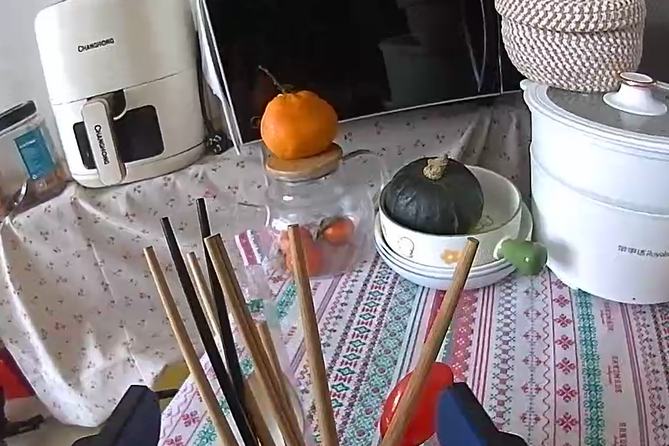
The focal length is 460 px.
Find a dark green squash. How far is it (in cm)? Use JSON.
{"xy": [431, 195], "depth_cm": 42.1}
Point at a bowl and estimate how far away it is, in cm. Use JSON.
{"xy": [439, 253], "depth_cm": 41.2}
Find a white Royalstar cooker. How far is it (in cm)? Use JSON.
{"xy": [630, 165], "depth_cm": 29.0}
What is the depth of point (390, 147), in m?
0.635
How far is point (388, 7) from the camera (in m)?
0.498
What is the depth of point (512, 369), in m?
0.356
